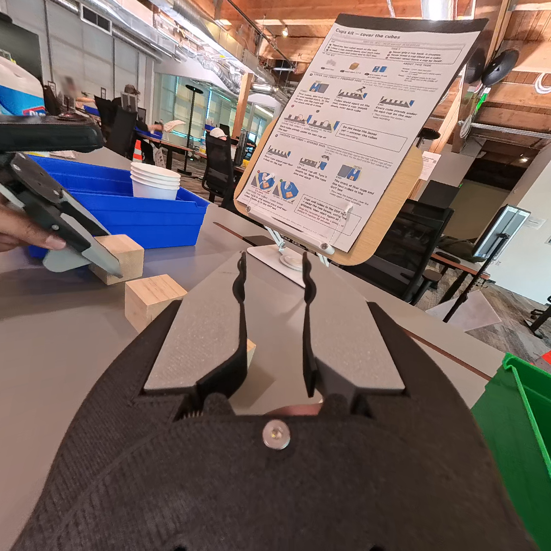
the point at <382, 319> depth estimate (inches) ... 3
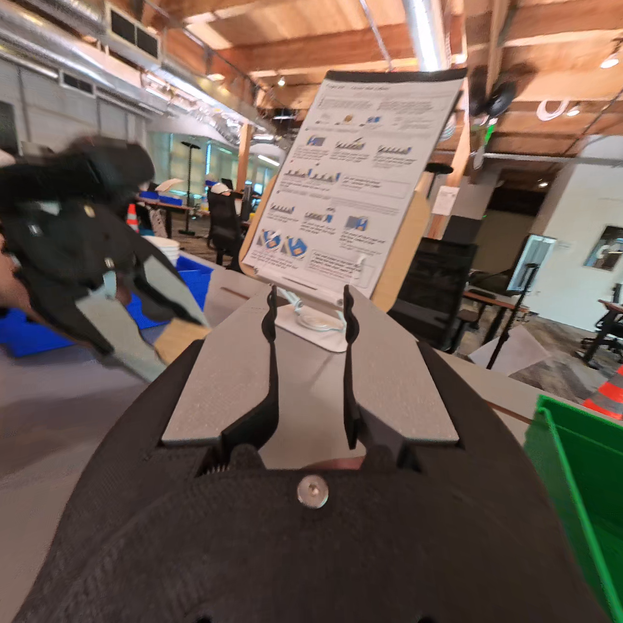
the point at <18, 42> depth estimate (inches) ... 169
